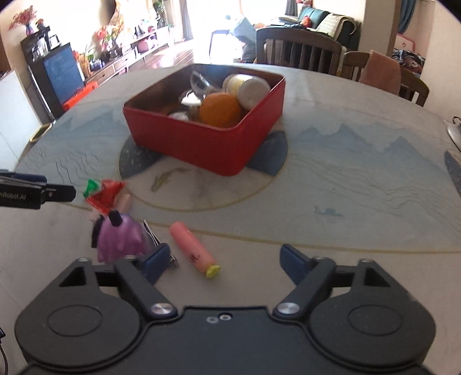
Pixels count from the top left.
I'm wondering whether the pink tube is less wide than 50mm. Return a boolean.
true
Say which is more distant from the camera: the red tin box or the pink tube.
the red tin box
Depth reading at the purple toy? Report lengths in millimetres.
151mm
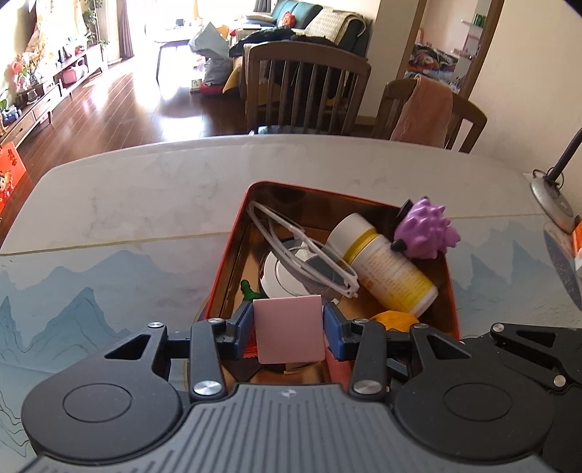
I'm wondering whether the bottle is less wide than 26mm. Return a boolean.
false
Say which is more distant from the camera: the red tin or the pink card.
the red tin
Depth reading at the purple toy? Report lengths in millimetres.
193mm
